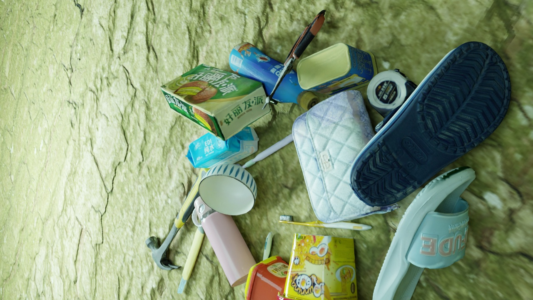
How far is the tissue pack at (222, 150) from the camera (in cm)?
78.8
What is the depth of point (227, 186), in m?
0.740
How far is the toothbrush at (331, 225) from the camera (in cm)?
67.2
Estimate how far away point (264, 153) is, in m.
0.749
